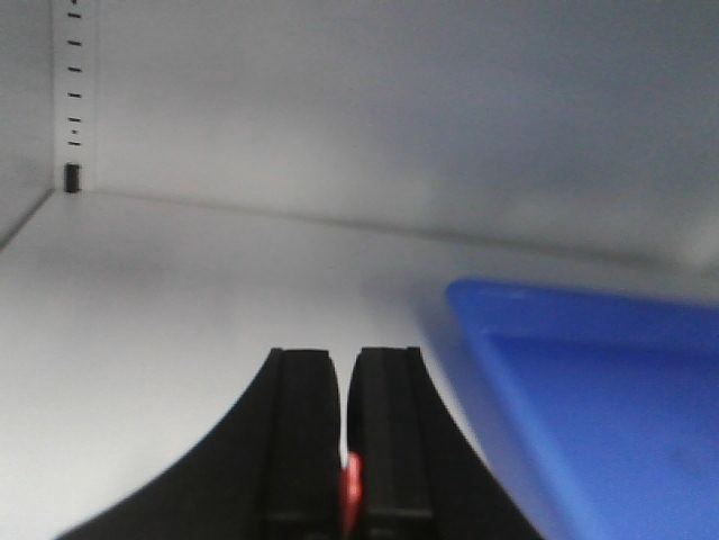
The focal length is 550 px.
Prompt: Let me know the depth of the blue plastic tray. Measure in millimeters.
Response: approx. 345 mm

